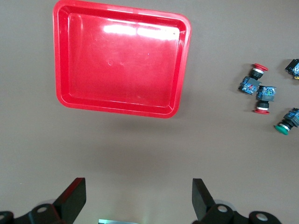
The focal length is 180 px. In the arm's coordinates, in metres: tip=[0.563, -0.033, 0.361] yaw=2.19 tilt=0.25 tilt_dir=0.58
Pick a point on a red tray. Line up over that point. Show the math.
Red tray: at (122, 61)
Going straight down, the gripper lands at: (148, 93)
Offset right in the image ≈ -0.069 m
Offset up in the image ≈ 0.088 m
Image right, in the arm's axes = (cos(yaw), sin(yaw)) = (cos(2.19), sin(2.19)) = (-0.580, 0.814)
Image up, in the arm's axes = (-sin(yaw), cos(yaw)) = (-0.814, -0.580)
Move = offset right · image right + offset up · image up = -0.069 · (-0.580, 0.814) + 0.088 · (-0.814, -0.580) = (-0.032, -0.107) m
Target = tip + move = (0.563, -0.033) + (-0.032, -0.107) = (0.531, -0.140) m
Length of the move = √((-0.032)² + (-0.107)²) = 0.112 m
Lined up before the move (within 0.02 m)? 0.112 ≥ 0.02, so no
